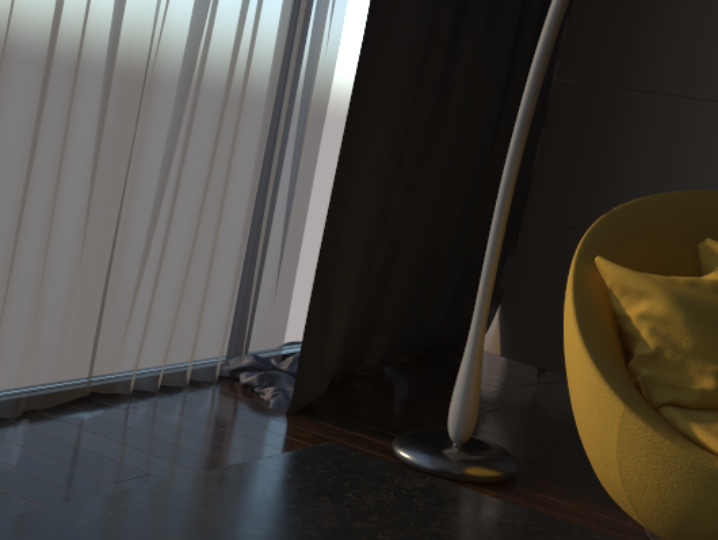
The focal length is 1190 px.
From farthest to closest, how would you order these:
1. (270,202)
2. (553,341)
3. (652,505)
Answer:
1. (553,341)
2. (270,202)
3. (652,505)

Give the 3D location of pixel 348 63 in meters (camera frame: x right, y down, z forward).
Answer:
(-0.04, -0.84, 4.81)

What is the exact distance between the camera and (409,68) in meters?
4.20

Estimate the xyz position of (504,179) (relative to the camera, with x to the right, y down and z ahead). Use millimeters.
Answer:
(448, -277, 3644)

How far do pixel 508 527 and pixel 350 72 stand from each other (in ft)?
13.9

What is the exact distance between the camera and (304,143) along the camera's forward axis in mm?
4521

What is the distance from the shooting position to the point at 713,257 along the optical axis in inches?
139

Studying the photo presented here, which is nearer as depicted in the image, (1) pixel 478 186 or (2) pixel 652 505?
(2) pixel 652 505

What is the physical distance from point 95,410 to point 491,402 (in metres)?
1.70

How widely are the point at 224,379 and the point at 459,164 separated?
54.7 inches

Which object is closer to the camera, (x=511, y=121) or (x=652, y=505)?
(x=652, y=505)

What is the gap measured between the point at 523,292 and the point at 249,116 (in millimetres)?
2136

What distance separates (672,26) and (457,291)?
5.16 ft

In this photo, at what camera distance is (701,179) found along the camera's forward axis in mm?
5199

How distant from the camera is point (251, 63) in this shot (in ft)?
13.3

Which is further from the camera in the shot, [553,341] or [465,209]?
[553,341]

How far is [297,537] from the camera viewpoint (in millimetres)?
622

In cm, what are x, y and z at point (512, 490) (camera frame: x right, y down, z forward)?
(46, 65, 359)

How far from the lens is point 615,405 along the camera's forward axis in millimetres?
2937

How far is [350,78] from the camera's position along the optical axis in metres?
4.85

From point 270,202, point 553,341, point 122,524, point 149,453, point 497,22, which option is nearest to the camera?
point 122,524

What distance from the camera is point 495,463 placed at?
3.64 meters

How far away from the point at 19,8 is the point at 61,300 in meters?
0.84
